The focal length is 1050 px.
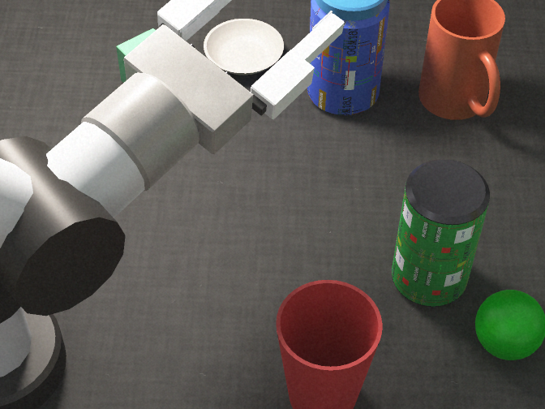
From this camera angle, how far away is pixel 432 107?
1.02 metres

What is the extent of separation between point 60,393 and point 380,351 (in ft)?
0.85

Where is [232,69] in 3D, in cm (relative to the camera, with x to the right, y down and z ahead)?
(-4.1, -13.7, 106.1)

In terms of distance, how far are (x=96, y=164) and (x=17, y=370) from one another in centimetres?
21.2

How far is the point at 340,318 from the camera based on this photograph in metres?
0.80

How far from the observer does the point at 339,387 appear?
2.480ft

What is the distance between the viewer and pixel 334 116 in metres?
1.03

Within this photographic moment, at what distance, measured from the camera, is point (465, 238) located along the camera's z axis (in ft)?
2.67

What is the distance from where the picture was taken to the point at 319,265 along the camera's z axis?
0.91m

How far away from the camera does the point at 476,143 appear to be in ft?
3.30

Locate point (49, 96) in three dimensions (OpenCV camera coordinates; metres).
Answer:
(-0.221, -0.106, 1.040)

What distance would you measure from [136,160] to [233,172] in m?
0.29

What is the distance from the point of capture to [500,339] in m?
0.82

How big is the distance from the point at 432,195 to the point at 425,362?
144 mm

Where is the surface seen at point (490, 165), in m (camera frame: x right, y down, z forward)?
(0.207, -0.037, 0.989)

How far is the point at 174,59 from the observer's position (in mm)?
739

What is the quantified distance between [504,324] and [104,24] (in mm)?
543
